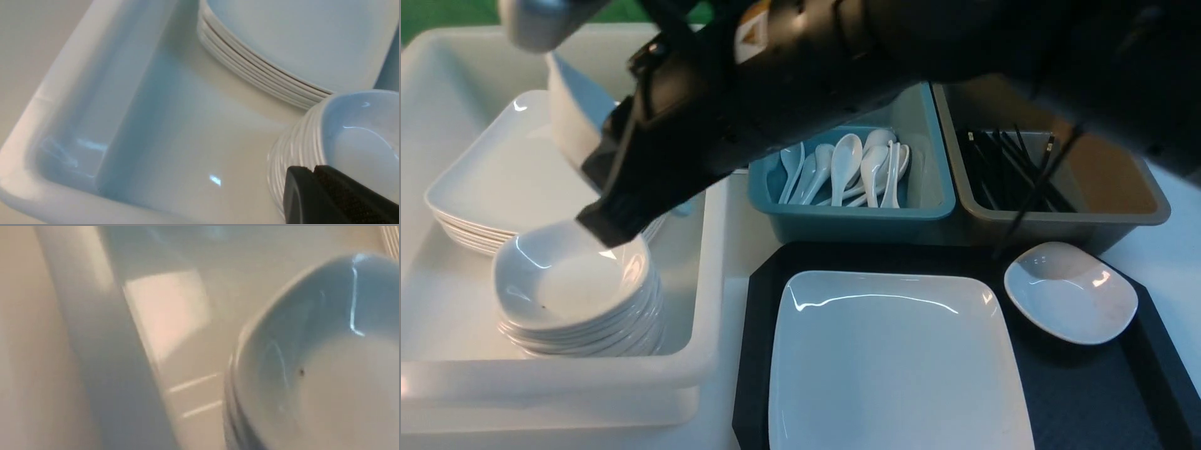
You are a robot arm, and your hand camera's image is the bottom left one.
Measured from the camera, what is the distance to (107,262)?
1.559 ft

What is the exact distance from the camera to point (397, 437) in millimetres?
308

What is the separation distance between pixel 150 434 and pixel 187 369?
0.050 meters

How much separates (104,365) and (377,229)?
0.774 ft

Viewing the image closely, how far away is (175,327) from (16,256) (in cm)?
13.8

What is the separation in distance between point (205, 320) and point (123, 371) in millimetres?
68

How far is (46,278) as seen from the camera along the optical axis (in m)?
0.490

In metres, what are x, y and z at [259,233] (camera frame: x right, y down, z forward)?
(0.046, -0.082, 0.500)

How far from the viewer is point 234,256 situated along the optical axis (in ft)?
1.607

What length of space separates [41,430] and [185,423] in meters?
0.094

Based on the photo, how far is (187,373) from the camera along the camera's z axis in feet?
1.462

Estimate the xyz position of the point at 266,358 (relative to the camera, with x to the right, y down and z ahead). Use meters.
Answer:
(0.033, 0.010, 0.317)

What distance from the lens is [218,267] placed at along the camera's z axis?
1.594ft

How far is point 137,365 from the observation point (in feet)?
1.478

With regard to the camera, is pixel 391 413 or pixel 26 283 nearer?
pixel 391 413

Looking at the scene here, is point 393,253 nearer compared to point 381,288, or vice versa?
point 381,288

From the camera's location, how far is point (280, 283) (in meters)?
0.478

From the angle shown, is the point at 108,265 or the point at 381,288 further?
the point at 108,265

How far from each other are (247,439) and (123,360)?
0.160 m

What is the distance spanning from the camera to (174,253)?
493 millimetres

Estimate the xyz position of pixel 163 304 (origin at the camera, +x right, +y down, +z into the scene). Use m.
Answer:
(-0.026, -0.024, 0.472)
